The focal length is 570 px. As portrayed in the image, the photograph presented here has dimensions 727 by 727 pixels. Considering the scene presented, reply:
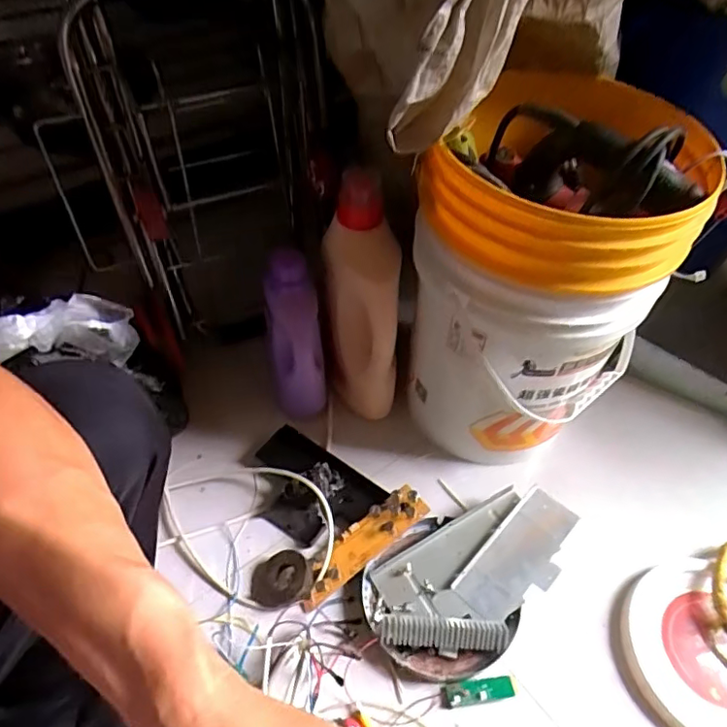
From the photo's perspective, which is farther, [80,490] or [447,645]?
[447,645]

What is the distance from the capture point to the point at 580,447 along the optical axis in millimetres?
909

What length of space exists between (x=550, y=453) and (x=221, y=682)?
750 mm

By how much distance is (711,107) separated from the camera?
0.749 m

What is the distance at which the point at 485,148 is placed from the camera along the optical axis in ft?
2.295

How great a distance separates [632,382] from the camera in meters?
0.938

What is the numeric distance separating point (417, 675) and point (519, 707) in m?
0.122

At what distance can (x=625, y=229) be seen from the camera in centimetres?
52.2

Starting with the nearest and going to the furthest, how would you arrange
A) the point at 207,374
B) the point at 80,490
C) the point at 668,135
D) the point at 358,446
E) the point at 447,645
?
1. the point at 80,490
2. the point at 668,135
3. the point at 447,645
4. the point at 358,446
5. the point at 207,374

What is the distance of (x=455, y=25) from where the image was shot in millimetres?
503

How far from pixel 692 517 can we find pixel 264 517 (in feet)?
2.176

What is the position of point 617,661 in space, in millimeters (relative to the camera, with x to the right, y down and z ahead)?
(312, 366, 684)

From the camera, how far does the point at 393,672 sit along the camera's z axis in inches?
26.40

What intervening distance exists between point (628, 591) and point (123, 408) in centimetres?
67.4

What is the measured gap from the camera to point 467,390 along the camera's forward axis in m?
0.758

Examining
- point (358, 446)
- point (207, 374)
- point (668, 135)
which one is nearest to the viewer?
point (668, 135)

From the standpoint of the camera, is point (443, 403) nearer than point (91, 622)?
No

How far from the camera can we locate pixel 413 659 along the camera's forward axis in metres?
0.679

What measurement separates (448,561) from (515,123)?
54.2 centimetres

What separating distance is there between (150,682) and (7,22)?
0.814m

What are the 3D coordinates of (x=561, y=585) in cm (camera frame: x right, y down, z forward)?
(25.5, 28.6, 72.1)

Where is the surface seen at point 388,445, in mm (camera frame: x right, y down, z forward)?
(40, 131, 907)

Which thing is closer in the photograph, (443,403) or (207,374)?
(443,403)
